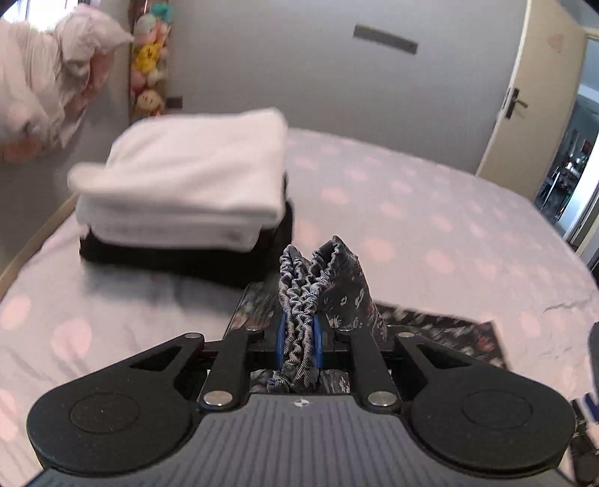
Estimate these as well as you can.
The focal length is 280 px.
Question: Which of the two, the spot at pixel (243, 362) or the spot at pixel (262, 102), is further from the camera? Answer in a sentence.
Answer: In this photo, of the spot at pixel (243, 362) and the spot at pixel (262, 102), the more distant one is the spot at pixel (262, 102).

Question: Range to the spot at pixel (493, 309)? Use centimeters. Round it. Answer in a sentence.
Answer: The camera depth at the spot at pixel (493, 309) is 47 cm.

Question: Give the depth of the spot at pixel (292, 117) relative to the camera. Use centimeters. Round it. Answer in a sentence.
Answer: The distance from the camera to the spot at pixel (292, 117) comes out to 170 cm.

